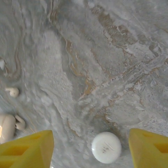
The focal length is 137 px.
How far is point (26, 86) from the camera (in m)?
0.277
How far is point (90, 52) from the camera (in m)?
0.277
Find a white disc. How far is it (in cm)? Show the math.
Position in the image: (106, 147)
Endpoints: (95, 136), (117, 158)
Size in the image = sqrt((117 - 95)**2 + (158 - 136)**2) = 31 px
True size ~ 4.8 cm
Distance = focal length * true size / size in the image = 137 * 4.8 / 31 = 21.2 cm
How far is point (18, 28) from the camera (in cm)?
30.5
